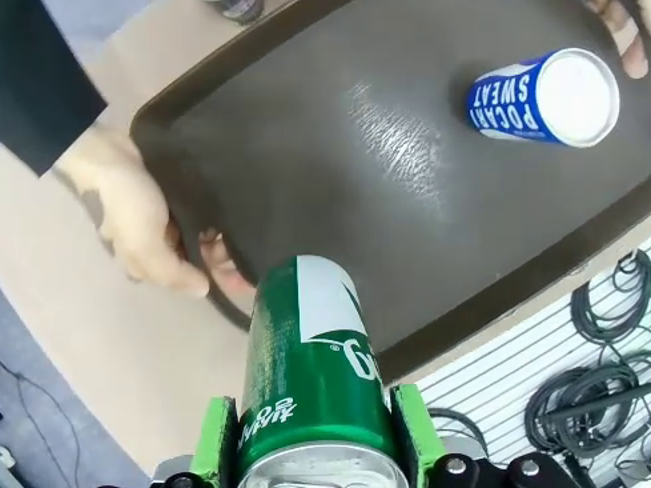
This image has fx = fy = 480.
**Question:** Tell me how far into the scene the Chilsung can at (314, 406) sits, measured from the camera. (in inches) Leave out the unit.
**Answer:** 4.8

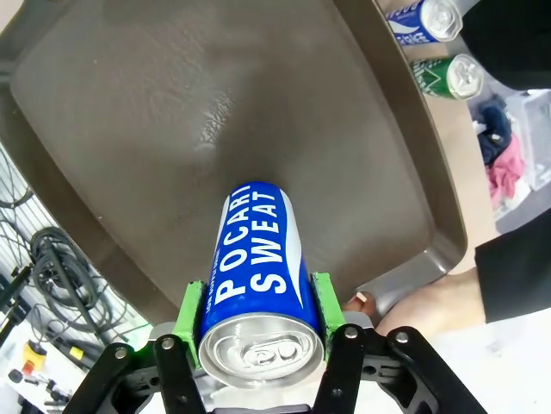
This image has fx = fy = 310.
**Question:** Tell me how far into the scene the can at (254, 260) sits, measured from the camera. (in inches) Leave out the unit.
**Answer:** 5.2

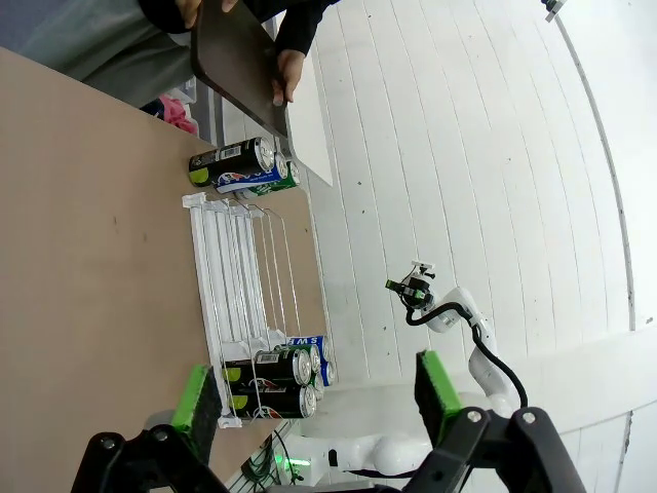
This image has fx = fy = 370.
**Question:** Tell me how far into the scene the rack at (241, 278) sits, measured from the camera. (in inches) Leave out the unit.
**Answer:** 27.2

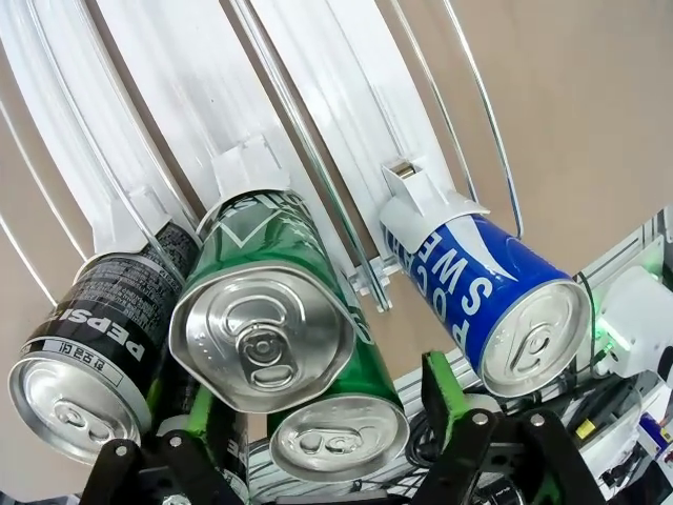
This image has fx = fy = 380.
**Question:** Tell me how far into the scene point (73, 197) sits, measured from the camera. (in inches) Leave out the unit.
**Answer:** 8.0

